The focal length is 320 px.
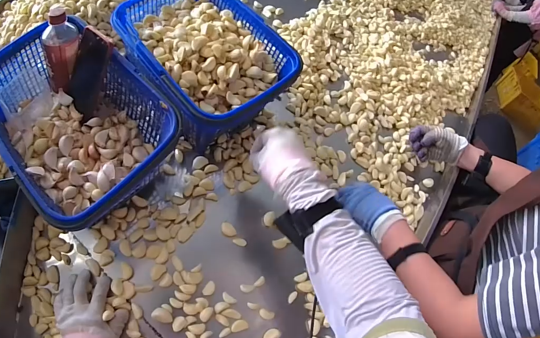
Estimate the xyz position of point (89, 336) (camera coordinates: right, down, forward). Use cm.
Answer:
(-26.6, 25.7, 38.0)

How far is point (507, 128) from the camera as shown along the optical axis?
723 mm

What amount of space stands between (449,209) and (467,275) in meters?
0.251

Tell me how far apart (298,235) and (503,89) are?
113.22 inches

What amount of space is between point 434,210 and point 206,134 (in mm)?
516

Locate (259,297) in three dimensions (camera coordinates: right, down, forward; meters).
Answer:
(-0.020, 0.284, 0.670)

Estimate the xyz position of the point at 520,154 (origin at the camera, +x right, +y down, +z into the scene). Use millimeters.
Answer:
(1403, -56, 1385)

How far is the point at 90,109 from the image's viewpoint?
1.569ft

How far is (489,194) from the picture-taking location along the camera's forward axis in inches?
24.89

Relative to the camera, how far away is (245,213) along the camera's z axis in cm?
66.4

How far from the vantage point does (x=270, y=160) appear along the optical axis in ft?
1.468

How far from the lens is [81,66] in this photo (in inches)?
17.70

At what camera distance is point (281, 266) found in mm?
660

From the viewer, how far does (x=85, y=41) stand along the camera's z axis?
1.392ft

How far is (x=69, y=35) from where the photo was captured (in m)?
0.410

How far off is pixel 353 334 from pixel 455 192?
1.537 feet

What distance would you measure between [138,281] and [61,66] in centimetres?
38.3

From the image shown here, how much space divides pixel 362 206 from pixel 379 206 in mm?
30
